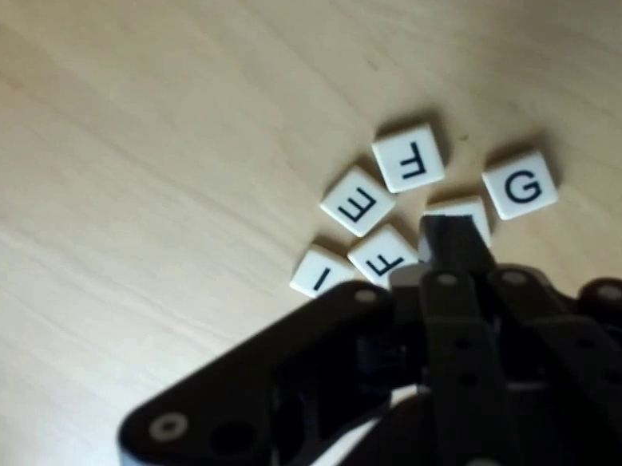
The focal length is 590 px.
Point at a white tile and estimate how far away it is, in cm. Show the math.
Pixel: (406, 152)
Edges: (380, 169), (437, 150)
Size in pixels = √((437 − 380)² + (169 − 150)²) = 60 px
True size ≈ 1.9 cm
Distance = focal length × true size / size in pixels = 590 × 1.9 / 60 = 18.7 cm
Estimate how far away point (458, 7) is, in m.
0.16
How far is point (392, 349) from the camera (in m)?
0.12
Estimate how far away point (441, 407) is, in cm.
8.1
